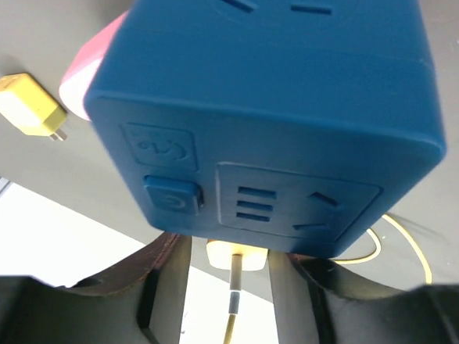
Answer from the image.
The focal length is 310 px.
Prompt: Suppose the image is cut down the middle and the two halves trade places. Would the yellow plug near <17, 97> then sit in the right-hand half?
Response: yes

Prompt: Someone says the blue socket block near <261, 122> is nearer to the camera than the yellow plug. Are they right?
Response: yes

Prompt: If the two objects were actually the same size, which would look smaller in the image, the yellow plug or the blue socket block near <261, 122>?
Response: the yellow plug

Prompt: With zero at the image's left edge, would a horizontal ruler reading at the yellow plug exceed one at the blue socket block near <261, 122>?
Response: no

